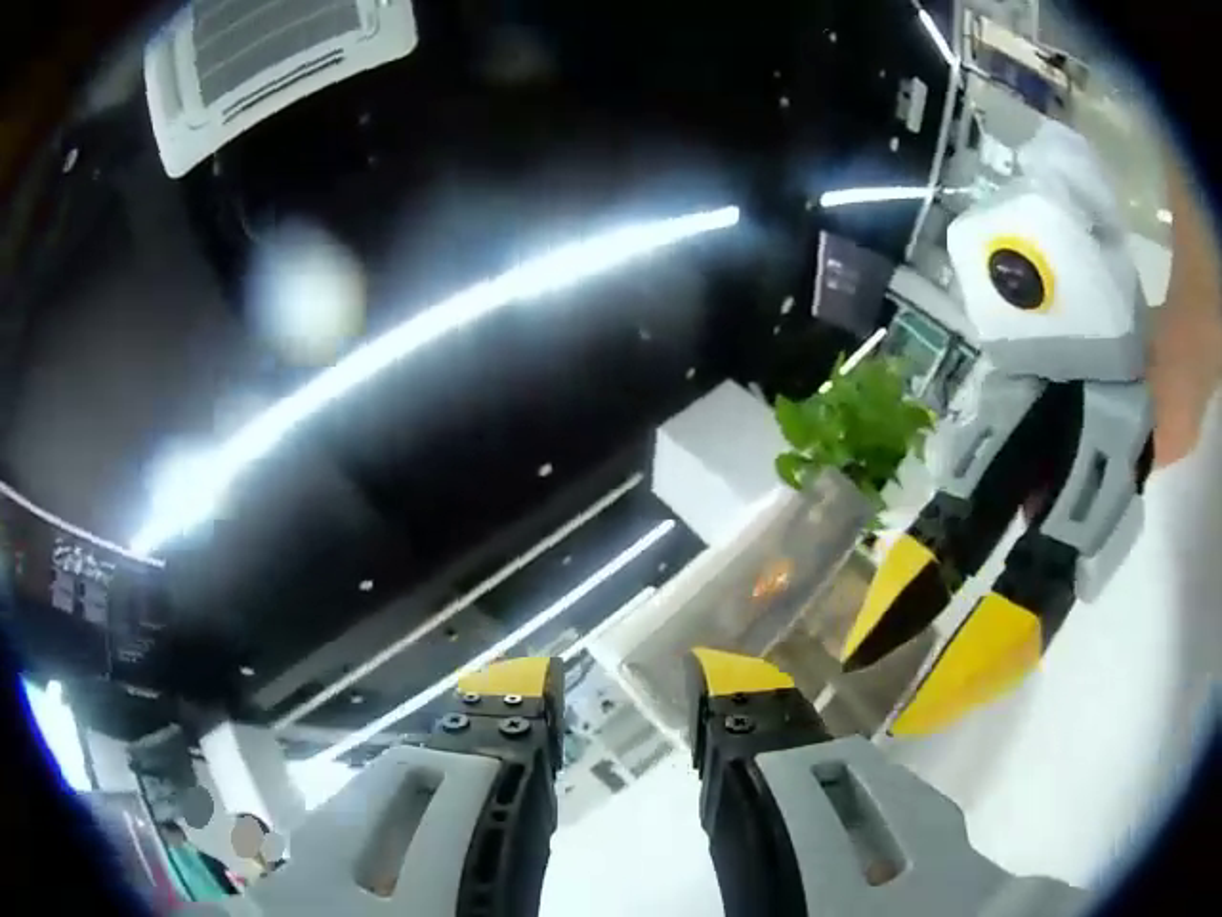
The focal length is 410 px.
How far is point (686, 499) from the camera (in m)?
3.817
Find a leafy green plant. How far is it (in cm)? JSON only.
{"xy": [854, 428], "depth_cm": 52.5}
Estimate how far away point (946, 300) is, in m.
3.817
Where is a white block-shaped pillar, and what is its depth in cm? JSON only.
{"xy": [718, 447], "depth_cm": 344.3}
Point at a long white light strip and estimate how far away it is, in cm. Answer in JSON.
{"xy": [659, 530], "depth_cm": 482.7}
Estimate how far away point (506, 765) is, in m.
0.056
